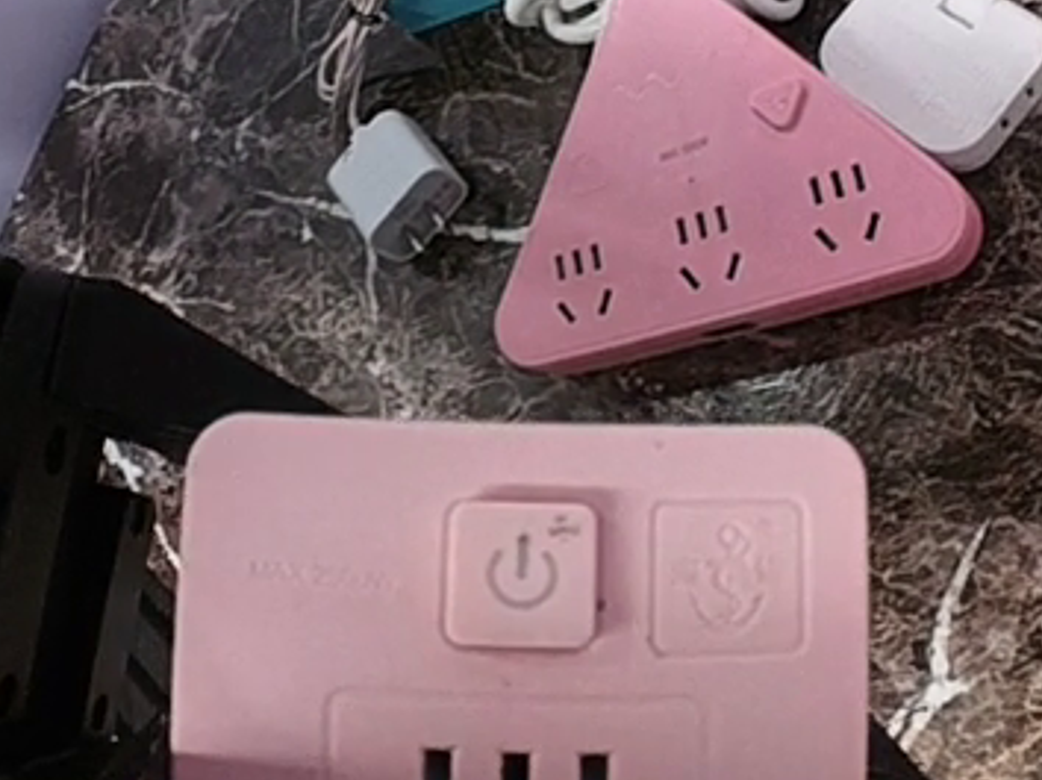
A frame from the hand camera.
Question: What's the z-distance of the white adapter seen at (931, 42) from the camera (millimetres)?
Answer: around 283 millimetres

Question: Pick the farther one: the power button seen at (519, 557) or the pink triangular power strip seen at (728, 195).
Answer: the pink triangular power strip

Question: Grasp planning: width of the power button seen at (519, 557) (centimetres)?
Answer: around 1.2 centimetres

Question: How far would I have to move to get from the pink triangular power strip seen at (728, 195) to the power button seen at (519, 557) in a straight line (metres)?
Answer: around 0.220 metres

